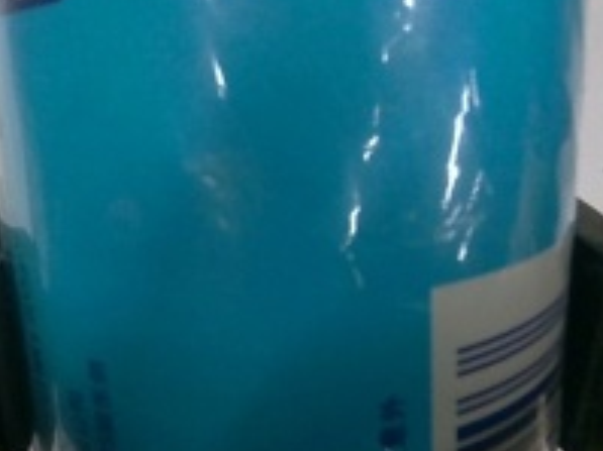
Operator: Give me the depth of the point at x=195, y=382.
Robot: 6.2 centimetres or so.
Operator: 10 centimetres — is the point at x=410, y=146 closer than that to the camera?
Robot: yes
Operator: How far off is the point at x=13, y=337 from whoever took this picture?
Robot: 7.8 centimetres or so.
Operator: Estimate the distance from the camera to the point at x=146, y=207.
Robot: Maybe 5.9 centimetres.
Operator: what is distance of the point at x=356, y=404 to the camera
Robot: Maybe 6.4 centimetres.
